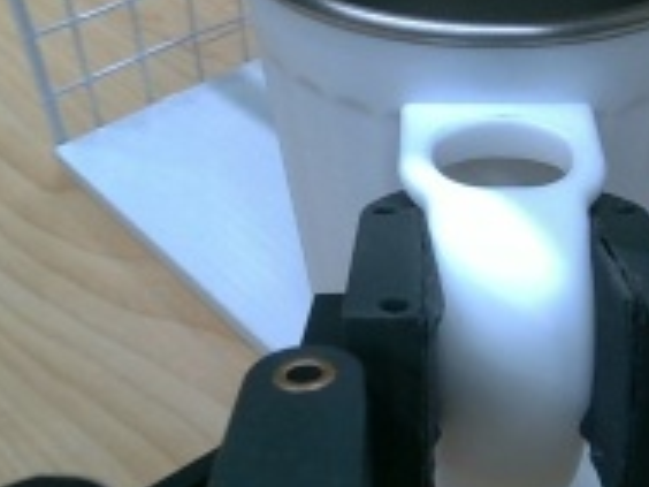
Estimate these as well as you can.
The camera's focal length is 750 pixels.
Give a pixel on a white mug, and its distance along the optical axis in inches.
488,43, 3.7 in
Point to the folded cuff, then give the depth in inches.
There isn't a folded cuff in this view.
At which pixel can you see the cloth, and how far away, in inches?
I'd need a view that shows the cloth, and this one doesn't.
